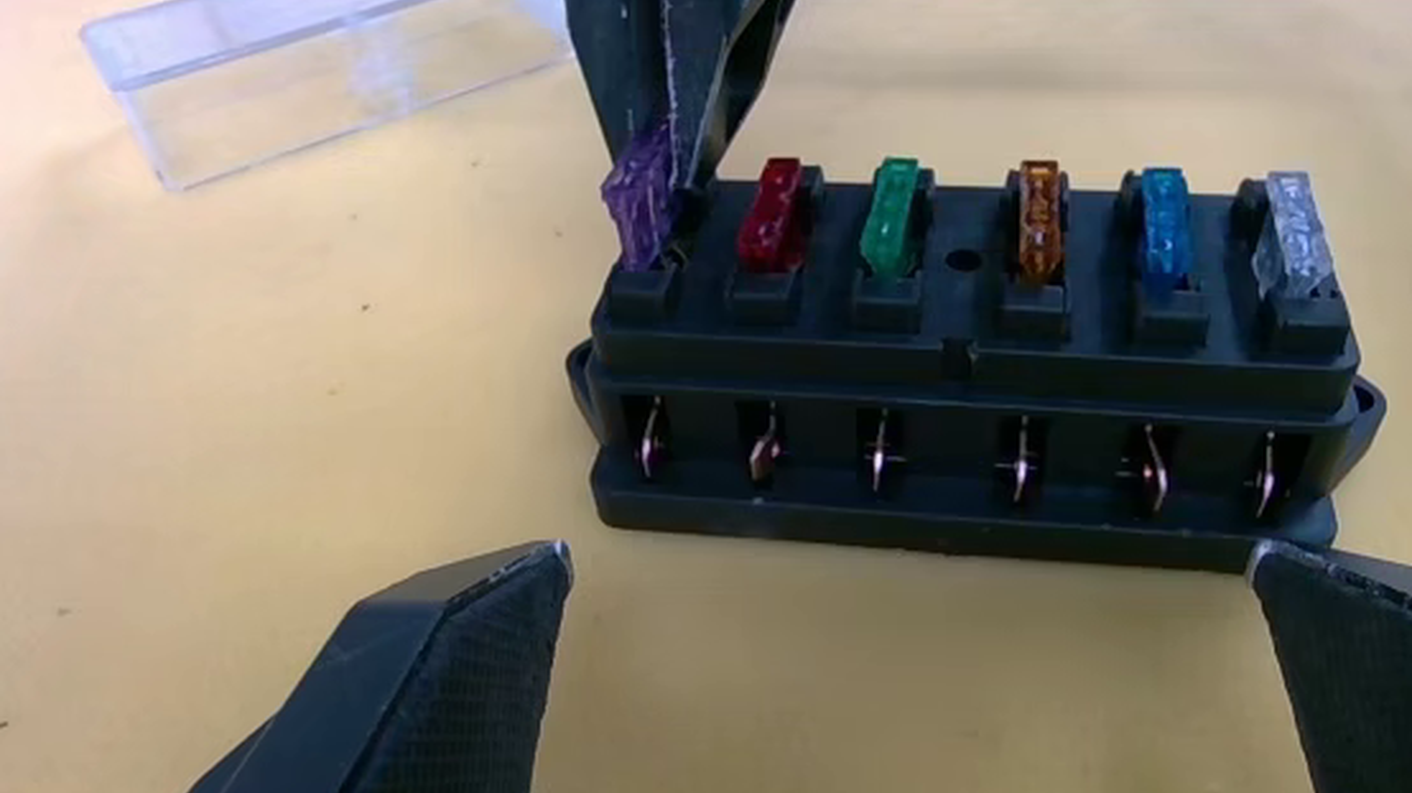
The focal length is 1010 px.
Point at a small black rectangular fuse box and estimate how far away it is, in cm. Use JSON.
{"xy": [1028, 368], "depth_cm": 12.1}
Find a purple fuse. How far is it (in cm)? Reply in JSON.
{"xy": [638, 192], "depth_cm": 12.2}
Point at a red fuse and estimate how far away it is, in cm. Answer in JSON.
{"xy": [773, 230], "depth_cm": 12.6}
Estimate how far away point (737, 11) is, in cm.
11.8
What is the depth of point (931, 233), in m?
0.129
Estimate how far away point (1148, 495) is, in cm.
12.6
